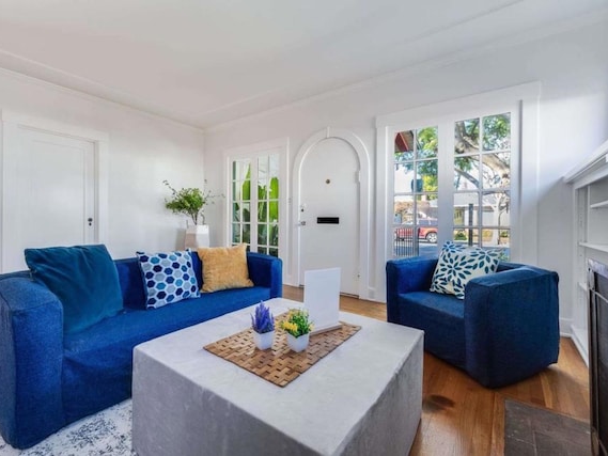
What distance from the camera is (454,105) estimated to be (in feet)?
9.75

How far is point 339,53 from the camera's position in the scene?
294 centimetres

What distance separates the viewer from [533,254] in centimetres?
260

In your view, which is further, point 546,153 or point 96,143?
point 96,143

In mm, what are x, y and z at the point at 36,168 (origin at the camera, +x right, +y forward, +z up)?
(-3221, 3599, 721)

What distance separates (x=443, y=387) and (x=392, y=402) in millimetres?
987

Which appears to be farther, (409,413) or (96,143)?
(96,143)

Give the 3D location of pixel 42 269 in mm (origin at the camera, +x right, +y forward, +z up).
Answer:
(-1338, 1526, -213)

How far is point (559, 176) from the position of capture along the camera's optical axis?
8.27ft

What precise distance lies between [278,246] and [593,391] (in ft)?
11.8

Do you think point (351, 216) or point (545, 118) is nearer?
point (545, 118)

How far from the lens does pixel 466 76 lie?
9.62ft

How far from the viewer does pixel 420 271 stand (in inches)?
96.5

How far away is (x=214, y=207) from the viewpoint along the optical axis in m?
5.27

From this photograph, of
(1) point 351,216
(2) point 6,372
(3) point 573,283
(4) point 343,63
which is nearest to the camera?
(2) point 6,372

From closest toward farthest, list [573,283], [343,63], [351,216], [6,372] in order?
[6,372]
[573,283]
[343,63]
[351,216]

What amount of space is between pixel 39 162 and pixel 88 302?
3.12 meters

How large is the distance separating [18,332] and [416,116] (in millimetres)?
3444

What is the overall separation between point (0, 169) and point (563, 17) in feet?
18.3

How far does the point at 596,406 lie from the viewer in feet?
3.56

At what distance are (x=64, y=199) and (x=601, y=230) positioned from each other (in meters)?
5.50

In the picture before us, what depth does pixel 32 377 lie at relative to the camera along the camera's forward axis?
1.19 m

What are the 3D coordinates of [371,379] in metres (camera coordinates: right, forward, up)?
(0.22, 0.98, -0.49)
